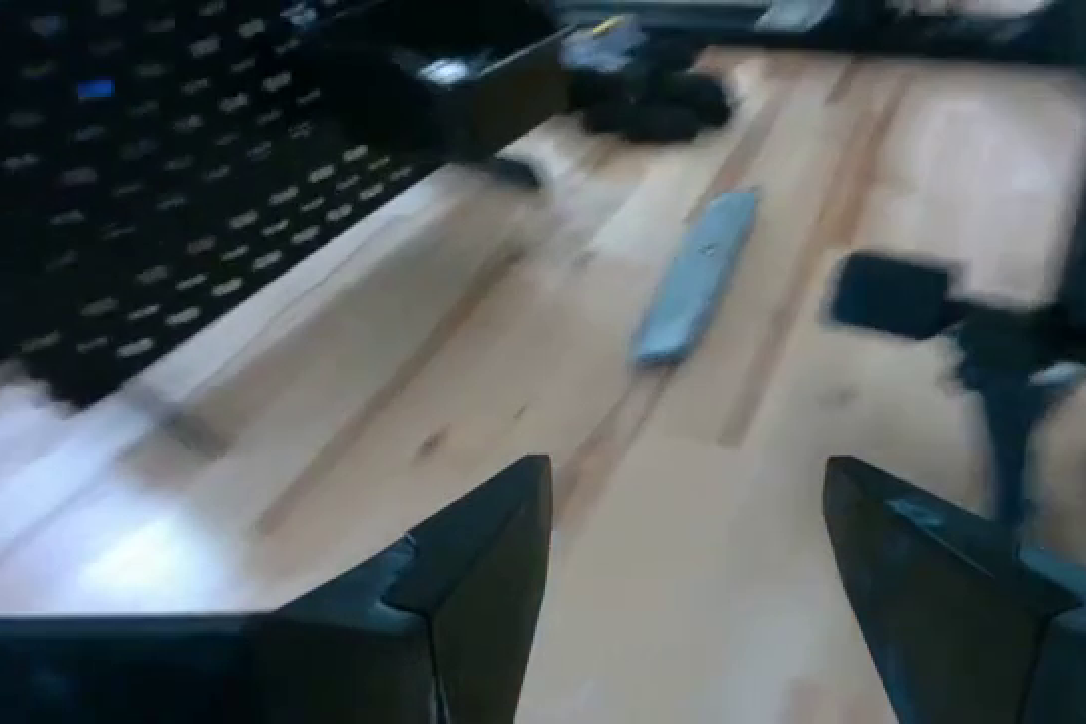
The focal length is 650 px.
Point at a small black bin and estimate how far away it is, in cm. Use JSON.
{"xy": [439, 73], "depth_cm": 29.1}
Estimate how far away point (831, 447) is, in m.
0.27
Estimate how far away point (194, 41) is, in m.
0.29
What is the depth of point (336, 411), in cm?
31.3
